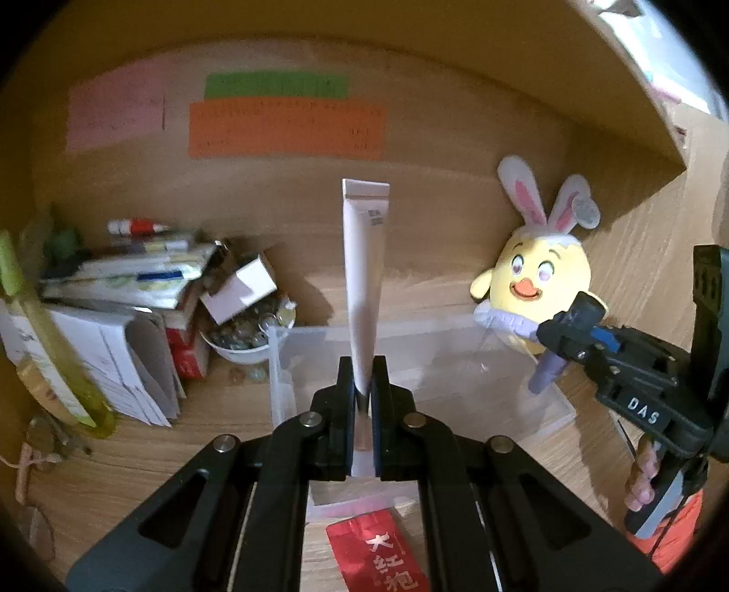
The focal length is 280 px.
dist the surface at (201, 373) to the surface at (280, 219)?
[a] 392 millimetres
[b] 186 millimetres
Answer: [b]
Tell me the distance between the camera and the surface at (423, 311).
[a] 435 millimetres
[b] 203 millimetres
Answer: [a]
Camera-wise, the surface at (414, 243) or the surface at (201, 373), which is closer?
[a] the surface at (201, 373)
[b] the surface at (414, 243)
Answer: [a]
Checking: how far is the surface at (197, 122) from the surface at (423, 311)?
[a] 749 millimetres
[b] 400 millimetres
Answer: [b]
